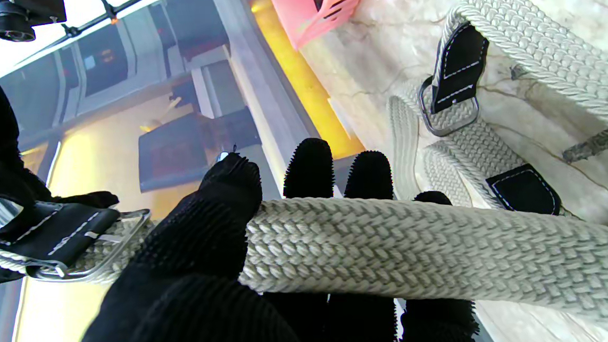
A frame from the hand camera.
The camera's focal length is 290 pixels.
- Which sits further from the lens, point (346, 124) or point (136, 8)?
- Point (136, 8).
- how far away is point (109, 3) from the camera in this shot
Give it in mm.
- 848 mm.
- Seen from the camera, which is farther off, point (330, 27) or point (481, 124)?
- Point (330, 27).
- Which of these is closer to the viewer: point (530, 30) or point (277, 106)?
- Point (530, 30).
